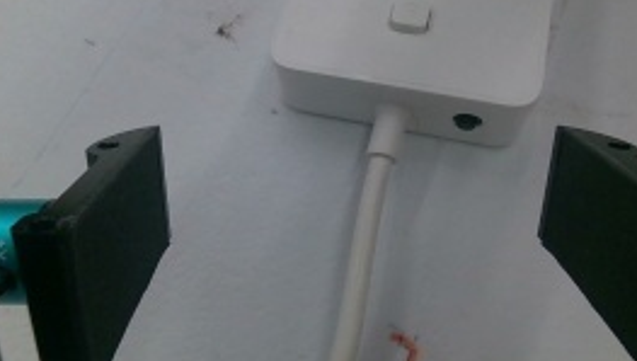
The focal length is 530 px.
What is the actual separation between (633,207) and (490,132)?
89mm

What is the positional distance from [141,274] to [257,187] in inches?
3.50

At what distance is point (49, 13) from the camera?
22.1cm

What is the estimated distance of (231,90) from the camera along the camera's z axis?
0.646ft

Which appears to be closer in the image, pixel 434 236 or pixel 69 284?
pixel 69 284

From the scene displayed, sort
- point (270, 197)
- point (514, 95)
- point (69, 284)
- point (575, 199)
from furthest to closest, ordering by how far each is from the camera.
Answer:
point (270, 197) > point (514, 95) > point (575, 199) > point (69, 284)

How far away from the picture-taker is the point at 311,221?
175mm

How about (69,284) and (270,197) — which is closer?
(69,284)

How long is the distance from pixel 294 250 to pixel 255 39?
0.287 ft

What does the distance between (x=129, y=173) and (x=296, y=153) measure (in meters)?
0.10

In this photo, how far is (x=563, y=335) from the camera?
15.5cm

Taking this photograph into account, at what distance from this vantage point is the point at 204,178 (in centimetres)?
18.4

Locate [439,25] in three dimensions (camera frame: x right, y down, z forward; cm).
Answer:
(3.8, -4.9, 16.5)

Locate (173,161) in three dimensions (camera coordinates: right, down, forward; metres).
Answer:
(-0.052, -0.007, 0.188)

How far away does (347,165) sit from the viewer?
182mm

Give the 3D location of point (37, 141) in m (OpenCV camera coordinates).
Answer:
(-0.107, -0.015, 0.196)

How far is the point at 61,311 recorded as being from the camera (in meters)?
0.07

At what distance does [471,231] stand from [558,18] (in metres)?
0.09

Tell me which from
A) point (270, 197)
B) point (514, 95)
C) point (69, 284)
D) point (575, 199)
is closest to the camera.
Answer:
point (69, 284)

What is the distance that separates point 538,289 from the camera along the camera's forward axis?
0.525 ft

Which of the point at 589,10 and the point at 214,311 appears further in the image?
the point at 589,10

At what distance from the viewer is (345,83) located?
0.538ft

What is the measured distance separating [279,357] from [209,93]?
0.324 ft
